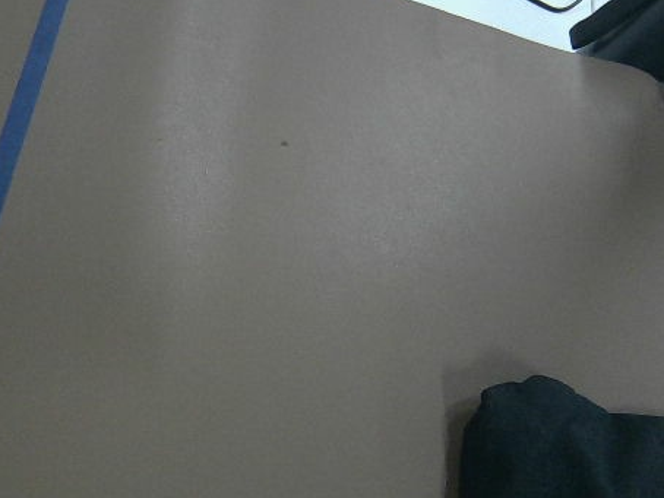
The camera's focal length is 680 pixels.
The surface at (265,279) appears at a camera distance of 30.7 cm.
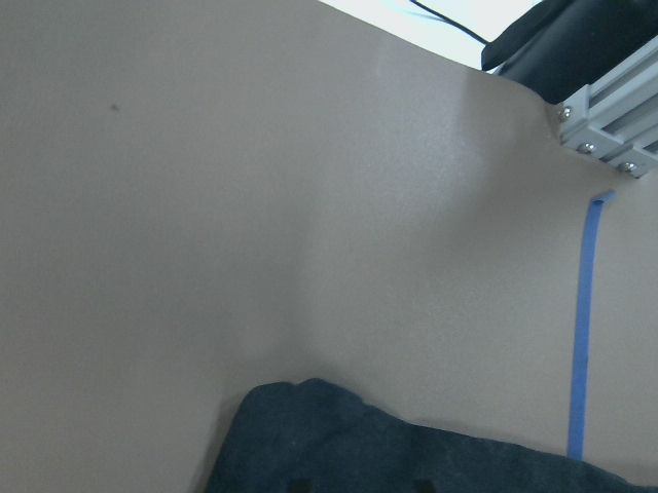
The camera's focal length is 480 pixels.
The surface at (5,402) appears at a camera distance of 18.7 cm.
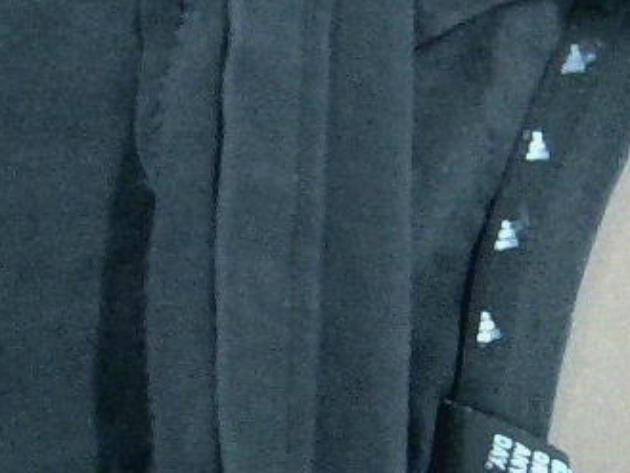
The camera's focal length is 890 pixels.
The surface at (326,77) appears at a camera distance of 16.2 cm.
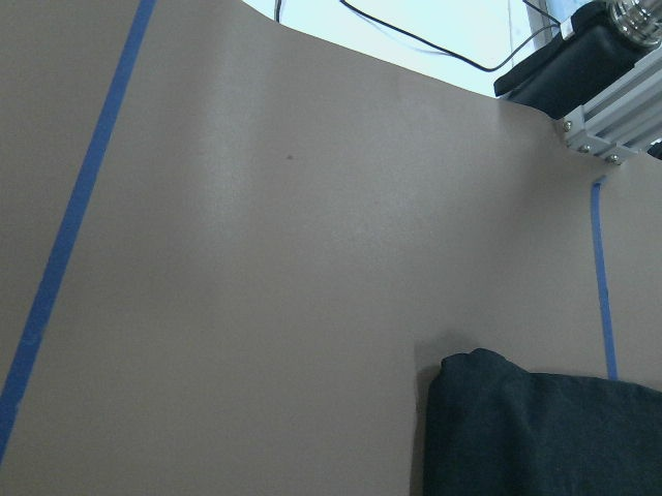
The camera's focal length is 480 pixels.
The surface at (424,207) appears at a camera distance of 36.8 cm.
